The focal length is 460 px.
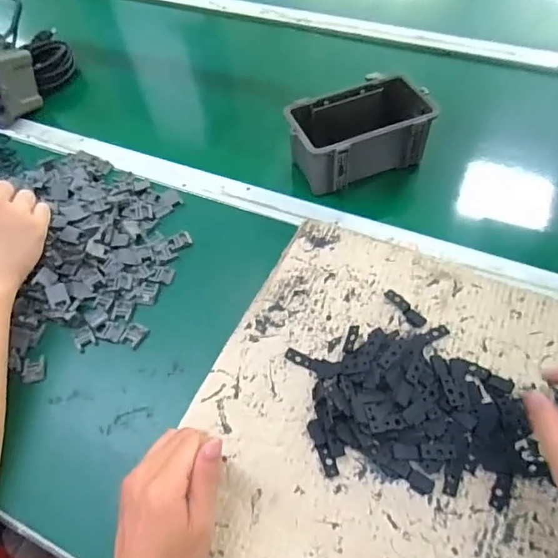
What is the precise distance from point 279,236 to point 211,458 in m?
0.288

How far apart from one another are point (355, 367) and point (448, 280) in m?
0.157

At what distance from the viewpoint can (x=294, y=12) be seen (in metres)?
0.853

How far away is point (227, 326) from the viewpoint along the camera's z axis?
489 mm

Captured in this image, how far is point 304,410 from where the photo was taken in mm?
428

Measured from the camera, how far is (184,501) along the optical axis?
1.091 ft

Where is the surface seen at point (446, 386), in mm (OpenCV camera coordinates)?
(153, 98, 417)

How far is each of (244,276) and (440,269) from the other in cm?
21.9

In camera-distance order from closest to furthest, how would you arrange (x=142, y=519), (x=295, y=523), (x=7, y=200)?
(x=142, y=519), (x=295, y=523), (x=7, y=200)

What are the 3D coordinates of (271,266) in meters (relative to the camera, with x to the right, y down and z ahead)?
(-0.008, -0.015, 0.530)

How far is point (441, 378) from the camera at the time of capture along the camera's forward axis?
42.2 cm

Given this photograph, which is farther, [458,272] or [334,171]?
[334,171]

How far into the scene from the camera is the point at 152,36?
209.9cm

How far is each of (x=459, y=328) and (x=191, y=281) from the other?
295 millimetres

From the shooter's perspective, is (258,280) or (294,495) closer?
(294,495)

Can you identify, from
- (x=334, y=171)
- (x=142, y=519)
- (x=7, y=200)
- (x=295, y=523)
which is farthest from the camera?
(x=334, y=171)

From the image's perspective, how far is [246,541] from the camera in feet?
1.219

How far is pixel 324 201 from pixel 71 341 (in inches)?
14.23

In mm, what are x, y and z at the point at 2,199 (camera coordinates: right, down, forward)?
(-282, -81, 467)

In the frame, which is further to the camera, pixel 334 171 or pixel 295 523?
pixel 334 171

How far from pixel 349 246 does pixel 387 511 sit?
278 millimetres

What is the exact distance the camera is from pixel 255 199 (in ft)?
1.948

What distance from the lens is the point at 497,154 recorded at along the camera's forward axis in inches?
54.88
